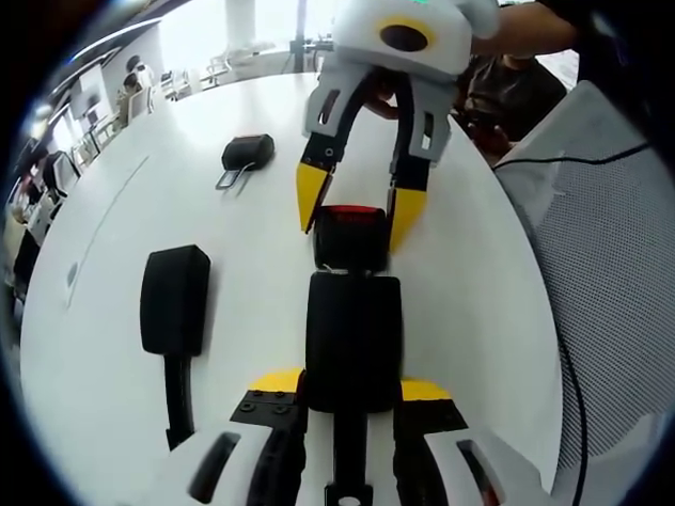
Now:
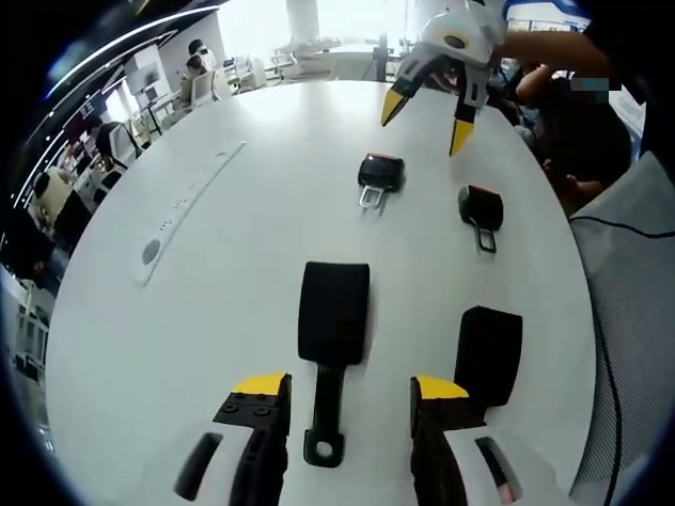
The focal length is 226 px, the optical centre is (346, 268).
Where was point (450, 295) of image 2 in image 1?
[302, 265]
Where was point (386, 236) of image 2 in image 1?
[237, 214]
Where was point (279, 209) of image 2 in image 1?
[155, 210]
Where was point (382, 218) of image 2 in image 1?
[238, 197]
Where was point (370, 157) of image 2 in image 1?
[233, 140]
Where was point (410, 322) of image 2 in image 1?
[250, 303]
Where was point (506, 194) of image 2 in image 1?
hidden
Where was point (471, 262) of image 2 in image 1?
hidden
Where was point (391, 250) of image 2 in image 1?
[239, 227]
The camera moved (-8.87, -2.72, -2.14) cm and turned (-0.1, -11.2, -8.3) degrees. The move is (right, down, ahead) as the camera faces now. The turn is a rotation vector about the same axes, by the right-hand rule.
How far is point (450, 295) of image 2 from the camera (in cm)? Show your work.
In image 1: (302, 265)
Lens distortion: too large to triangulate
Depth by eye: about 17.9 cm
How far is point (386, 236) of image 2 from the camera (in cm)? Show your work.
In image 1: (237, 214)
Lens distortion: too large to triangulate
Depth by eye: about 21.1 cm
